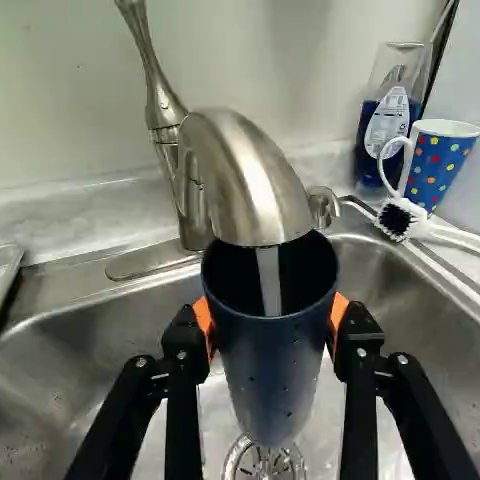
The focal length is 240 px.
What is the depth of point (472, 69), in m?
0.339
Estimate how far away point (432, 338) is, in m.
0.333
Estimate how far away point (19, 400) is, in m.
0.255
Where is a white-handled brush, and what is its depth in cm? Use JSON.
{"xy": [403, 220], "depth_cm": 35.5}
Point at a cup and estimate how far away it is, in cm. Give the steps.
Location: (438, 145)
Edges: (396, 137), (456, 173)
Apparent size = sqrt((456 - 396)^2 + (173 - 137)^2) = 70 px
Real size ≈ 10.3 cm
Depth = focal length * real size / apparent size = 240 * 10.3 / 70 = 35.3 cm
